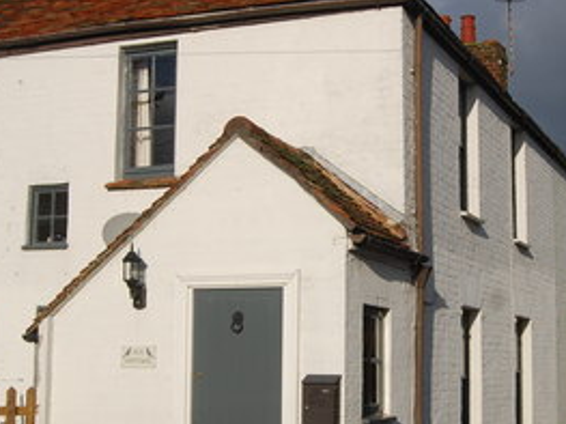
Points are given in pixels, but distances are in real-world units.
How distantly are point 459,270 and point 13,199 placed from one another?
5.56m

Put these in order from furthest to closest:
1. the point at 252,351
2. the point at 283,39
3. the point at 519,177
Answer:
the point at 519,177, the point at 283,39, the point at 252,351

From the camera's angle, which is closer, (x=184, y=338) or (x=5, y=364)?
(x=184, y=338)

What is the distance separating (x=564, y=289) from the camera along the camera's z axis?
18611mm

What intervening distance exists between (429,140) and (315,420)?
3.92 metres

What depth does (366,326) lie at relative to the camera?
32.5 ft

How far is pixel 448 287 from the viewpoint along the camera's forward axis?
1195 centimetres

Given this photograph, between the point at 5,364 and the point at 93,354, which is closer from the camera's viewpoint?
the point at 93,354

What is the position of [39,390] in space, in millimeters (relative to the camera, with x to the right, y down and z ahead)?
(-2439, 1797, 10578)

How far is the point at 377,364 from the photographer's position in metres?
10.1

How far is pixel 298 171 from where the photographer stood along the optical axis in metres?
9.63

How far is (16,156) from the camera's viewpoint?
43.1 feet

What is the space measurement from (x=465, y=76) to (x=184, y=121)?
3815 mm

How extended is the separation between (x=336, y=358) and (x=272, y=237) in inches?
50.9

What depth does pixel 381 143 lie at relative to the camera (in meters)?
10.8

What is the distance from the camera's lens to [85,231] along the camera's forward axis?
12.5 metres

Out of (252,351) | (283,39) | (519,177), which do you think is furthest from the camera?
(519,177)

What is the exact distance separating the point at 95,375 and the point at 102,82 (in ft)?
13.2

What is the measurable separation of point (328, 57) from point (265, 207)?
92.8 inches

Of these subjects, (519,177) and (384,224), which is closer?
(384,224)

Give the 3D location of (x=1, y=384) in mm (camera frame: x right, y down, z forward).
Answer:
(-3363, 2060, 12609)

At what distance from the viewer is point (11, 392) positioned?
10.7 meters

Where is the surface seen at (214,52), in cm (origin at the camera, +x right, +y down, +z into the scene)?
(-79, -183, 1197)
